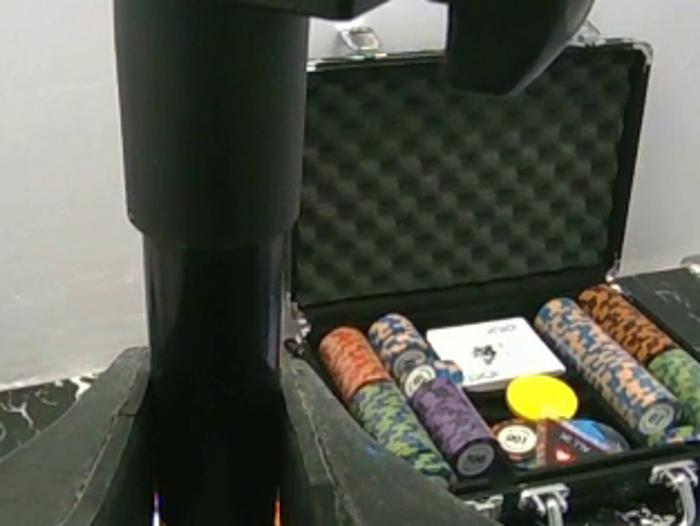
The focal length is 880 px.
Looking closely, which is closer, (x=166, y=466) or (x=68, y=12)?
(x=166, y=466)

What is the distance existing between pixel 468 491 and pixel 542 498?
0.152 feet

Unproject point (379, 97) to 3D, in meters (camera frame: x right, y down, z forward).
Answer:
(0.020, -0.124, 0.666)

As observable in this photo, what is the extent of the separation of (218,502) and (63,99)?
518 millimetres

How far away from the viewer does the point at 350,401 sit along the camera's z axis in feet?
2.09

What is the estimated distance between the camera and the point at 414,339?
0.69 meters

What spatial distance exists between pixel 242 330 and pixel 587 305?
68.3cm

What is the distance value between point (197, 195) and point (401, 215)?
0.62m

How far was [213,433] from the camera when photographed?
0.401 ft

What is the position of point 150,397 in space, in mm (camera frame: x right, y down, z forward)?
(-29, 19, 124)

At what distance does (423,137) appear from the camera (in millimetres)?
697

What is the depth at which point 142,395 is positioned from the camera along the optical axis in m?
0.12

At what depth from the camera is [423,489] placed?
0.09 metres

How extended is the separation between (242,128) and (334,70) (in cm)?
55.8

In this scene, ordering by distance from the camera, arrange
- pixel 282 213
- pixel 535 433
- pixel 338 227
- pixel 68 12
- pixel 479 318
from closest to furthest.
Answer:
pixel 282 213 < pixel 68 12 < pixel 535 433 < pixel 338 227 < pixel 479 318

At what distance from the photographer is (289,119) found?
0.10 m

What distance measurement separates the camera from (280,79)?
99 millimetres

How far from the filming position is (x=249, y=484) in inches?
5.08

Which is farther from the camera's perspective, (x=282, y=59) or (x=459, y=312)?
(x=459, y=312)

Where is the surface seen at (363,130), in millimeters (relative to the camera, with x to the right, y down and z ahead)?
(9, -100, 673)

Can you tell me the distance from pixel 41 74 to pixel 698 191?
0.62 metres

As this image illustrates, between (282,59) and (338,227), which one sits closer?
(282,59)

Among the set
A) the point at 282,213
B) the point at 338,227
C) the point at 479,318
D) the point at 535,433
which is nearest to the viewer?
the point at 282,213
